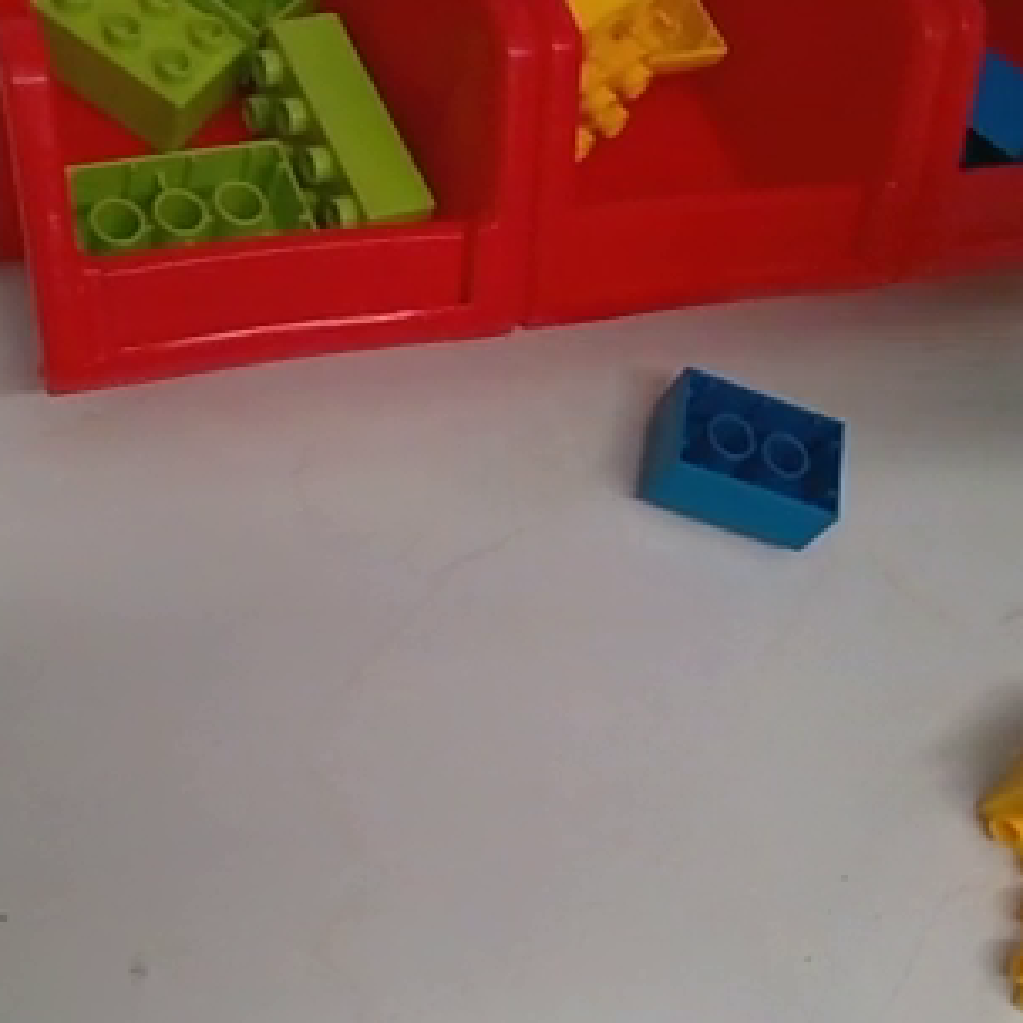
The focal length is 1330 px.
### If the blue lego @ (745,462) swapped spots with whatever lies at the centre of the frame, would the centre item head left or right?
right

### To touch the blue brick @ (1007,92) and then the blue lego @ (745,462), should the gripper travel to the left or right?
left

